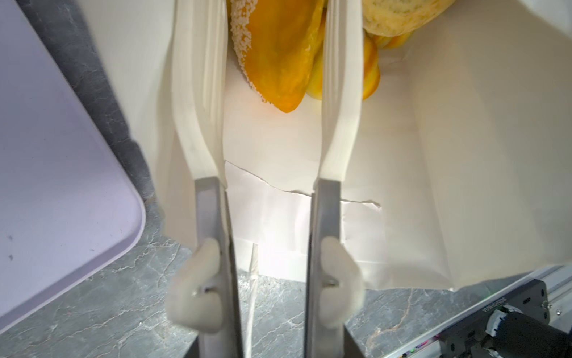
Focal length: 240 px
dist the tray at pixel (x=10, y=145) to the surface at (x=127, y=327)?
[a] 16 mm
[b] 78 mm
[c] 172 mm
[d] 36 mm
[c]
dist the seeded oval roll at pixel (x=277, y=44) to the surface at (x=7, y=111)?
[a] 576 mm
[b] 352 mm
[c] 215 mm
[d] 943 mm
[c]
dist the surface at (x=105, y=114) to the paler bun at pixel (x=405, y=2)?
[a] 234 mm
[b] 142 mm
[a]
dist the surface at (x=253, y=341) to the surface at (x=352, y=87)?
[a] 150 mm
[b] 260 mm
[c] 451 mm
[b]
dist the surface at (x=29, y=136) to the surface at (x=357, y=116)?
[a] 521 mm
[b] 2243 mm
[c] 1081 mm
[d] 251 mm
[d]
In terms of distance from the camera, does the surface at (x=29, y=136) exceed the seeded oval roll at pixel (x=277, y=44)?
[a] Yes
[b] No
[a]
